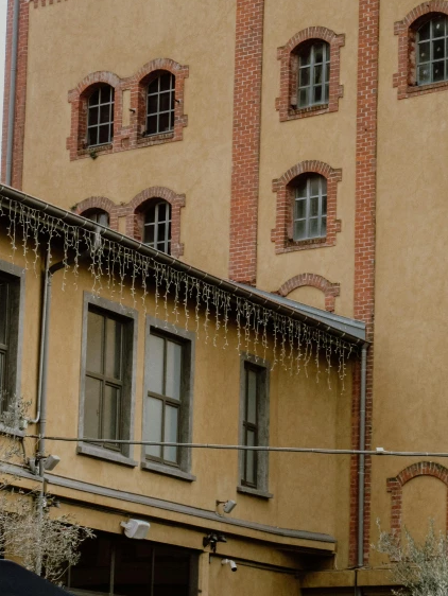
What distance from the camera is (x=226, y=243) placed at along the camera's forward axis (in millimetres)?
32411

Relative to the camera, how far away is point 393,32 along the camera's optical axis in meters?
31.3

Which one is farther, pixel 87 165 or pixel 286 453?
pixel 87 165

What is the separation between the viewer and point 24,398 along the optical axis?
22649mm

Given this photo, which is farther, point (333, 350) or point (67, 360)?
point (333, 350)

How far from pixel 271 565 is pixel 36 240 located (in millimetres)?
8294

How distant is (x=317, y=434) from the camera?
29.1 m

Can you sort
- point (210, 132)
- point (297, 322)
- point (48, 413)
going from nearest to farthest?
point (48, 413), point (297, 322), point (210, 132)

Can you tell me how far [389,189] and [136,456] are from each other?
27.4ft

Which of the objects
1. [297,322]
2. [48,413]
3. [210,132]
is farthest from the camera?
[210,132]

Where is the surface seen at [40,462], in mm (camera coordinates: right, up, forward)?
(-2390, -2155, 22378)

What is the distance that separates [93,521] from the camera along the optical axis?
23.8 metres

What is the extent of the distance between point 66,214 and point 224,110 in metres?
11.4

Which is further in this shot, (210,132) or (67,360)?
(210,132)

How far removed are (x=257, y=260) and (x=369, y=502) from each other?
17.1 feet

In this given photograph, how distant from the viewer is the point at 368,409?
29.8 m

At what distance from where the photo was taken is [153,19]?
3453cm

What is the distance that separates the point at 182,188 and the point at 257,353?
6.43 meters

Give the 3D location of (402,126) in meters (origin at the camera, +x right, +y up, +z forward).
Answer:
(3.22, 3.08, 30.76)

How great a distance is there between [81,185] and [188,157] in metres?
2.61

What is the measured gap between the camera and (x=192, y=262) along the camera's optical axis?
107ft

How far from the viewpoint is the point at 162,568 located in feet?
84.0

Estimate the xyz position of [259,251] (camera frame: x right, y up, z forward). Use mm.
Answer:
(663, 861, 31901)
